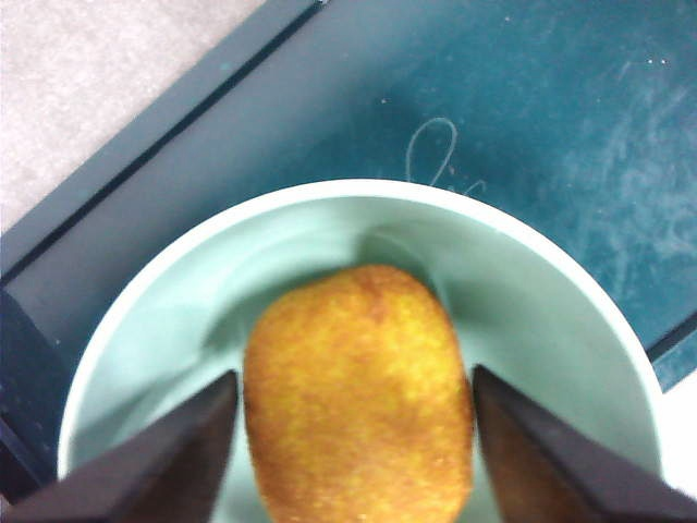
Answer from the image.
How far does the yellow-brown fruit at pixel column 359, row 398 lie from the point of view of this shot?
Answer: 10.4 cm from the camera.
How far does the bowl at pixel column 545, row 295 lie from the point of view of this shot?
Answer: 10.8 cm from the camera.
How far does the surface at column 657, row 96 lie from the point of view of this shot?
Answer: 14.7 cm from the camera.
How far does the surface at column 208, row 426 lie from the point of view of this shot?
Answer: 10.0 cm from the camera.
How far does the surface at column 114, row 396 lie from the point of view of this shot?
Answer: 10.8 cm from the camera.
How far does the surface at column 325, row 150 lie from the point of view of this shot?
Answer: 15.4 cm from the camera.
